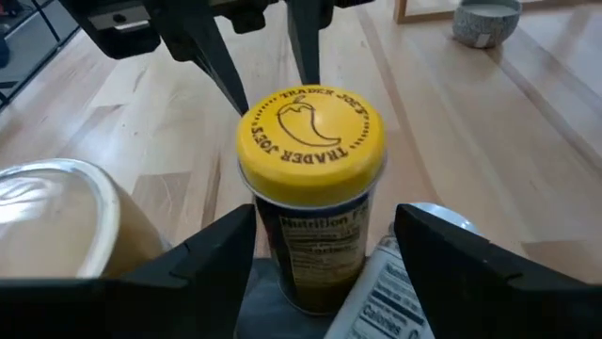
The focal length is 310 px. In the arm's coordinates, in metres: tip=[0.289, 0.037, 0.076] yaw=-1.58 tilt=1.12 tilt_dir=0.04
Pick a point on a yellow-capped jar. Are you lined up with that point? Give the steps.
Yellow-capped jar: at (310, 133)
Spot straight below the gripper: (327, 221)
Offset right in the image ≈ -0.003 m
Offset up in the image ≈ 0.009 m
Image right, in the arm's axes = (cos(yaw), sin(yaw)) = (cos(-1.58), sin(-1.58)) = (-0.009, -1.000)
Image up, in the arm's axes = (-sin(yaw), cos(yaw)) = (1.000, -0.009)
Move = offset right × image right + offset up × image up = -0.003 × (-0.009, -1.000) + 0.009 × (1.000, -0.009) = (0.009, 0.003) m
Target = tip + move = (0.289, 0.037) + (0.009, 0.003) = (0.298, 0.040) m
Distance to move = √(0.009² + 0.003²) = 0.009 m
Lined up (within 0.02 m)? 0.009 < 0.02, so yes
